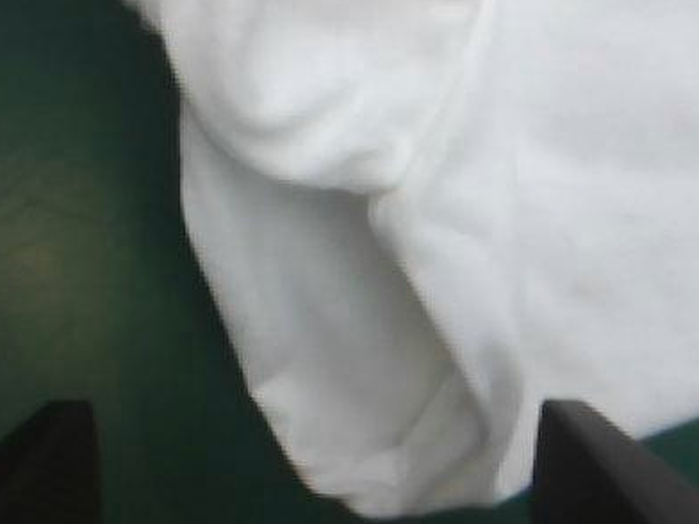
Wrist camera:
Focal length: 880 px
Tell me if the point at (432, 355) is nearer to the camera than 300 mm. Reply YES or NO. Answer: YES
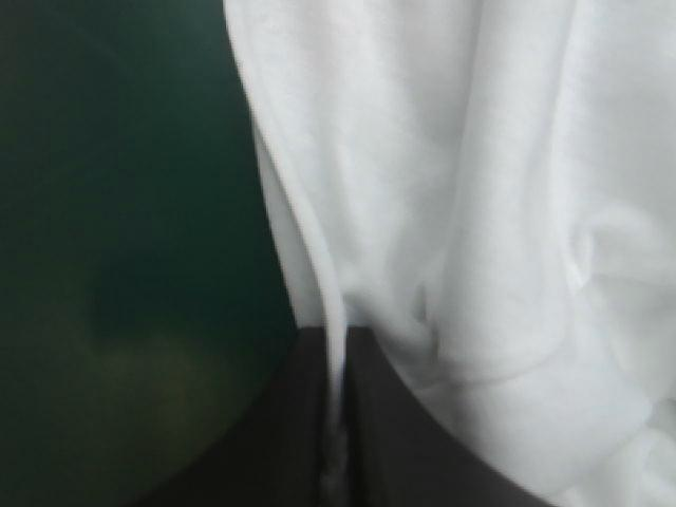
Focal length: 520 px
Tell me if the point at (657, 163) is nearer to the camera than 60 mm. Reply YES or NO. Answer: NO
